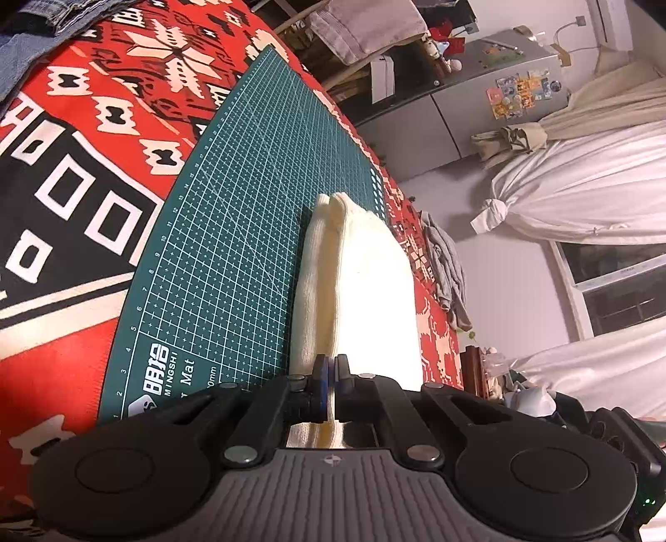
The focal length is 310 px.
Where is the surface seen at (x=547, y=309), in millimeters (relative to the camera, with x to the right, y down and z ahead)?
(962, 81, 1157)

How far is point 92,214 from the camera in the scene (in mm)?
110

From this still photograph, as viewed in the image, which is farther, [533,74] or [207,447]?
[533,74]

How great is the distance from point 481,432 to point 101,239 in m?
0.164

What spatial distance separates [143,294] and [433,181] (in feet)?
6.502

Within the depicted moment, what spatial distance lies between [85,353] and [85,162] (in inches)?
3.67

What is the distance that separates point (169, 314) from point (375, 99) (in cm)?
172.5

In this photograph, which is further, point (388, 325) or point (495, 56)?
point (495, 56)

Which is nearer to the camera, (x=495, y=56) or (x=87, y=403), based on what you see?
(x=87, y=403)

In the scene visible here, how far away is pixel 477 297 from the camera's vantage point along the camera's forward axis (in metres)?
1.396

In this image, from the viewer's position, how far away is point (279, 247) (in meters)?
0.226

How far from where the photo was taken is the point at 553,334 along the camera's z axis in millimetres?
1099

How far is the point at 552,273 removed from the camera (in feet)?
3.930

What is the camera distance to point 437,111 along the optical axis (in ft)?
4.632

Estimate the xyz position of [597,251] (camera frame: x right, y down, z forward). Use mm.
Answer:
(1434, -217, 1215)

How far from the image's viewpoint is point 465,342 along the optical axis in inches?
50.99

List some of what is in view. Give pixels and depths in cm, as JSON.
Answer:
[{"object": "green cutting mat", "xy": [233, 217], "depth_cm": 19.3}, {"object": "grey garment", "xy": [448, 267], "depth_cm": 62.7}, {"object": "folded cream garment", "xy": [362, 284], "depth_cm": 21.9}]

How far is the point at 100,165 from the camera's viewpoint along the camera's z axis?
0.116 meters
